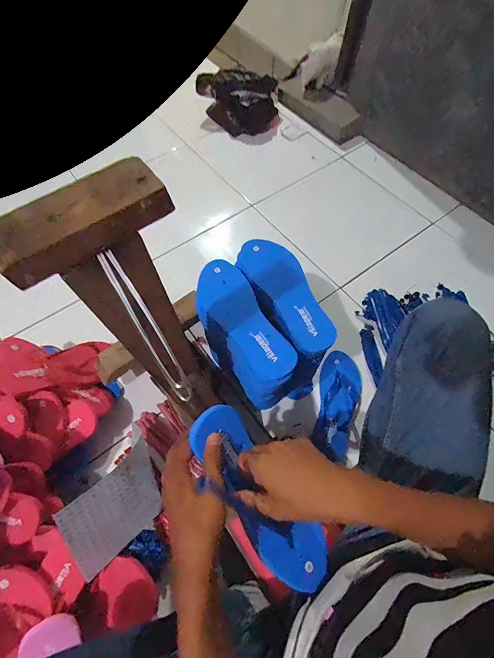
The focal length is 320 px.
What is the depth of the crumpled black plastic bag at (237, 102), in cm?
116.4
